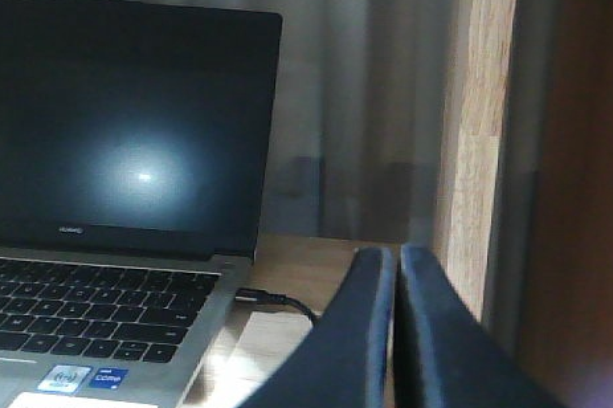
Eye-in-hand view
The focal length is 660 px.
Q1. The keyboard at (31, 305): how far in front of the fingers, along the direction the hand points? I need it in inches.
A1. 11.1

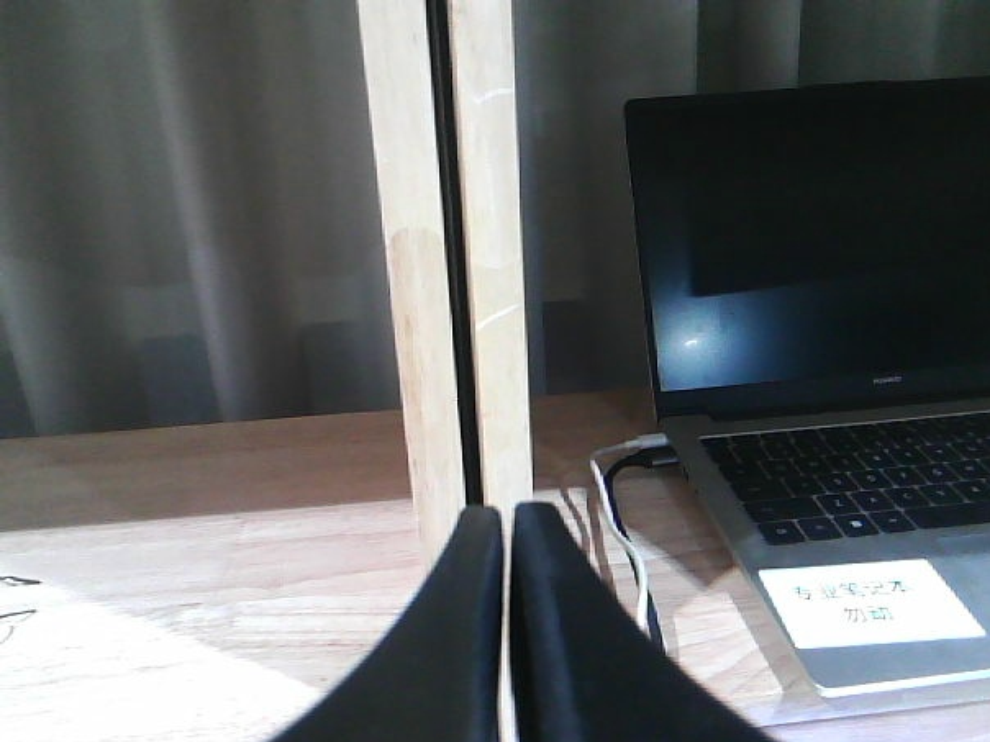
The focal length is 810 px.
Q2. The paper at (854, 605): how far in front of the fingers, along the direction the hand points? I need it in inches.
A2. 7.0

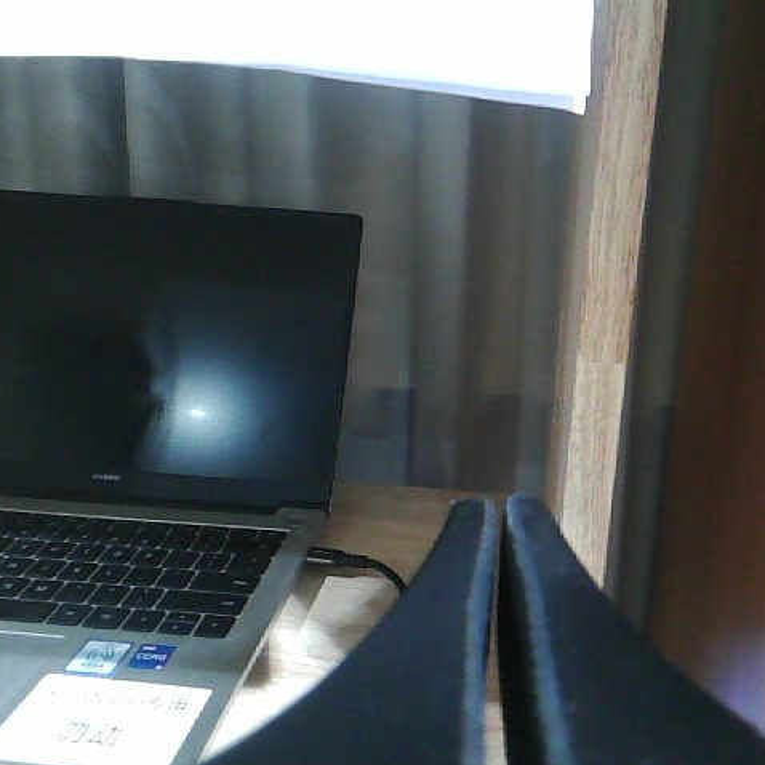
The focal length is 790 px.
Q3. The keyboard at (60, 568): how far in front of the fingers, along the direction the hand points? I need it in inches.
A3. 11.1

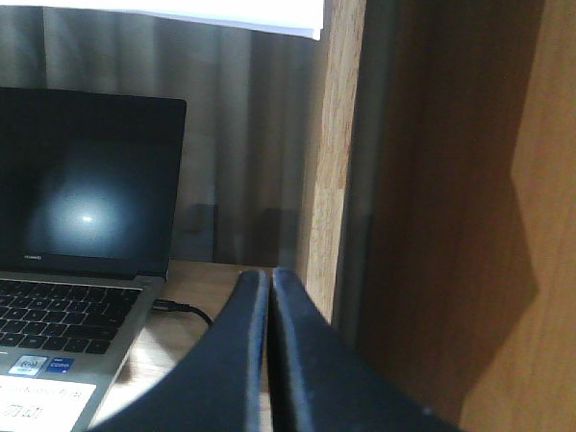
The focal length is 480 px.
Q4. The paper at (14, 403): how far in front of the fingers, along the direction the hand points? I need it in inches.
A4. 6.6

